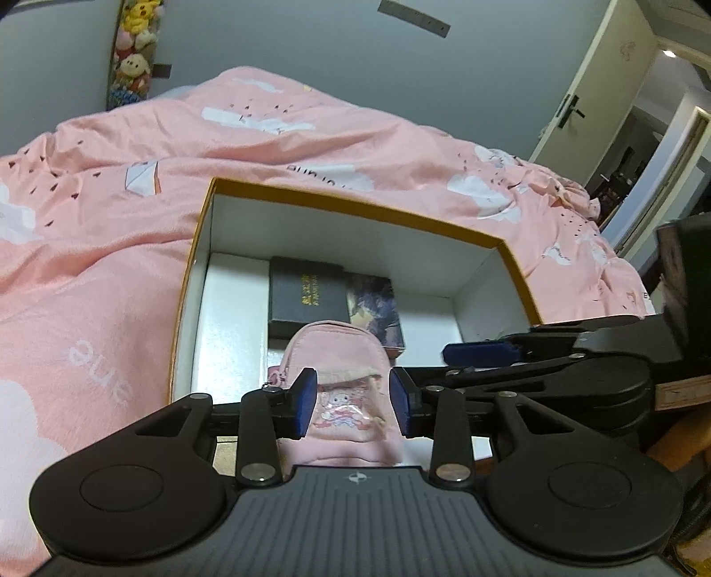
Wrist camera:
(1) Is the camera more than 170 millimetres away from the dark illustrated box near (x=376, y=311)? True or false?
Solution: true
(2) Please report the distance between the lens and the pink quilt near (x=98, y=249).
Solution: 211 millimetres
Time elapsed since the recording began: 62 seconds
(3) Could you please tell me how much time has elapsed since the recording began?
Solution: 62 seconds
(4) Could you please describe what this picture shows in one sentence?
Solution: A black gripper with blue fingertips reaches toward a small pink pouch in an open white box with a golden-orange rim, on a bed with a pink patterned cover.
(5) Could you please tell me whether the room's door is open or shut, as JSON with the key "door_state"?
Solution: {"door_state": "open"}
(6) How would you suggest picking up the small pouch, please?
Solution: Grip its sides gently and lift.
